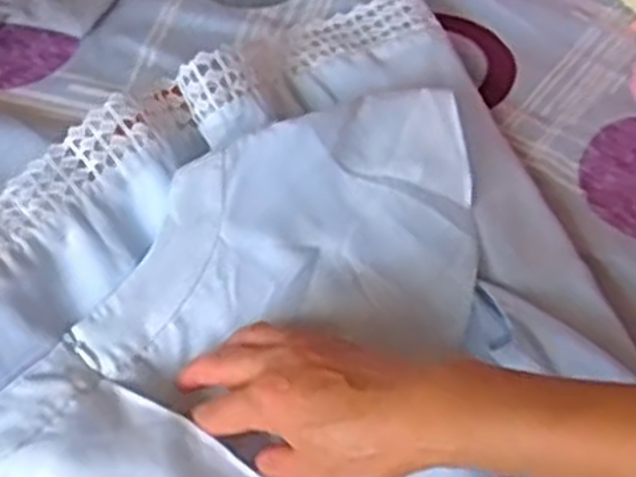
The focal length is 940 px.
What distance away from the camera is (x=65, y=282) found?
499 mm

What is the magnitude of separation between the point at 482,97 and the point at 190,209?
8.16 inches

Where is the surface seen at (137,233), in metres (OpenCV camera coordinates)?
(-0.100, -0.003, 0.517)

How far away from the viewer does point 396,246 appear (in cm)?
52.8

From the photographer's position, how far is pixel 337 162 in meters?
0.535

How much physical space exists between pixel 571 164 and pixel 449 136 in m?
0.096

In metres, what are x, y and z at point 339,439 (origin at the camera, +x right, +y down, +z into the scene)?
(0.008, 0.084, 0.411)

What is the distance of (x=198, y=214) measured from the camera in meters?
0.515

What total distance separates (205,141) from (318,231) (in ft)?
0.291

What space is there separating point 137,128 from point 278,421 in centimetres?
19.3

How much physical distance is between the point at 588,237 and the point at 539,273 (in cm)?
5.4

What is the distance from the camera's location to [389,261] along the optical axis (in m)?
0.525

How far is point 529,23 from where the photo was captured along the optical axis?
63.5 centimetres

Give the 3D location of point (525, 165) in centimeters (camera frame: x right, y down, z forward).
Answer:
(12.6, -4.6, 58.3)

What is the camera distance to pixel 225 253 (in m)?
0.513

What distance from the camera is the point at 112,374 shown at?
19.32 inches

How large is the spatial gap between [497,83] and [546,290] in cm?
15.2

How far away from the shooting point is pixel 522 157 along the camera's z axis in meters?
0.589
